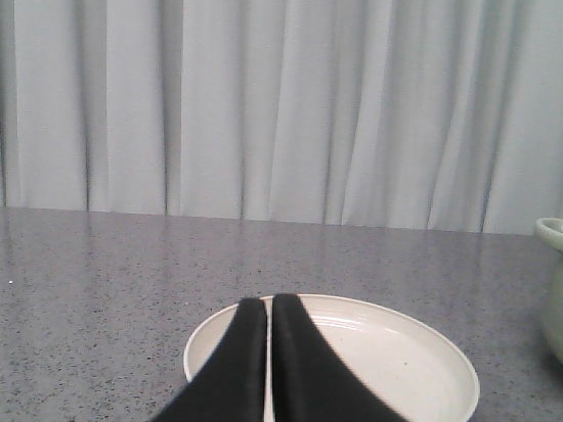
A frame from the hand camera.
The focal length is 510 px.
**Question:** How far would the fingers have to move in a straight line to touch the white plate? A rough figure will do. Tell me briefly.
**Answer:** Something like 30 centimeters.

